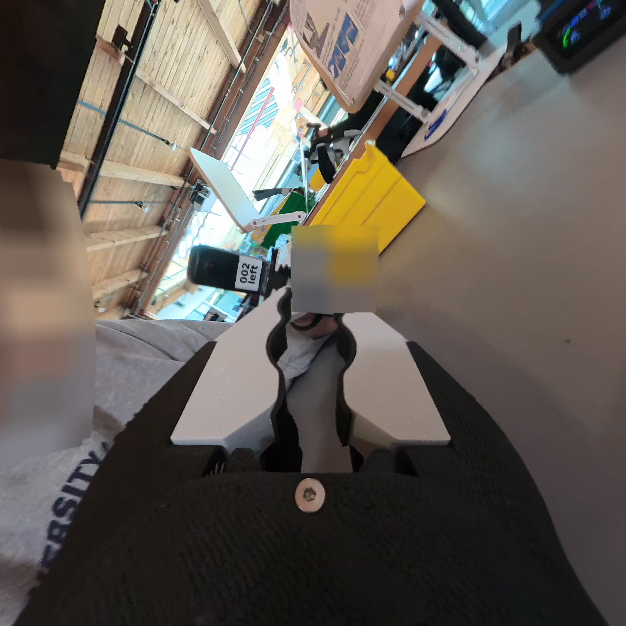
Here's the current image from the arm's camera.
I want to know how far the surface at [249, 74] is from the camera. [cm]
Approx. 491 cm
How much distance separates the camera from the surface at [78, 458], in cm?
Approx. 25 cm
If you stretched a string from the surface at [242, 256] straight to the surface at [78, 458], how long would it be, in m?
Approx. 0.25 m
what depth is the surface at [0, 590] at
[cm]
Approx. 18 cm
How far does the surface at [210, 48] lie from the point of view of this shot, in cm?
Approx. 411 cm
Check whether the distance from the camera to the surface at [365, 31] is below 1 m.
Yes
